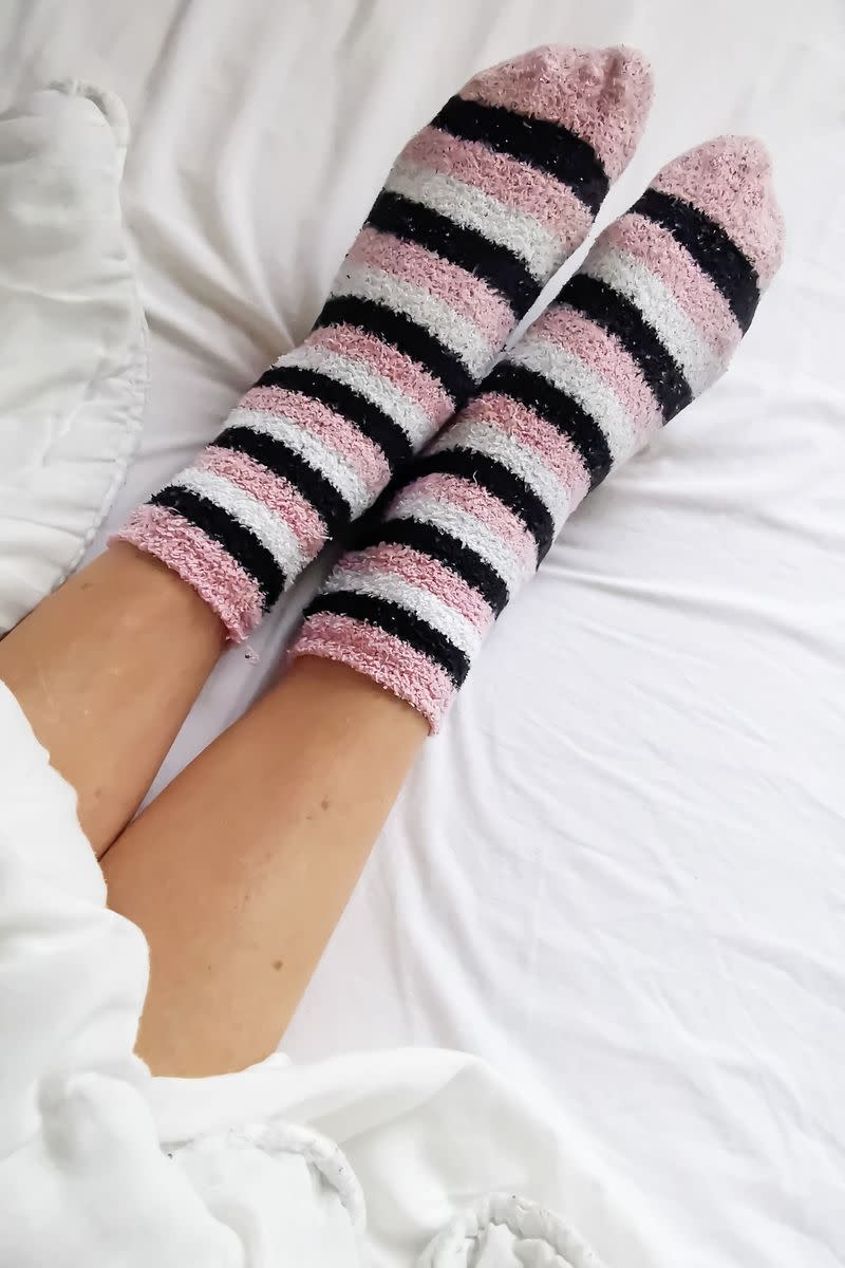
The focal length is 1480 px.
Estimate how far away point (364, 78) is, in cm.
71.1
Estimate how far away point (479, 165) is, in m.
0.66
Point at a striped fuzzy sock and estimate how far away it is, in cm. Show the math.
Pixel: (552, 426)
Edge pixels: (360, 670), (766, 157)
Span in pixels = √((766 − 360)² + (670 − 157)²) = 654 px
Physical span ≈ 29.0 cm
Distance = focal length × physical span / span in pixels = 1480 × 29.0 / 654 = 65.6 cm
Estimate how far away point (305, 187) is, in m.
0.69
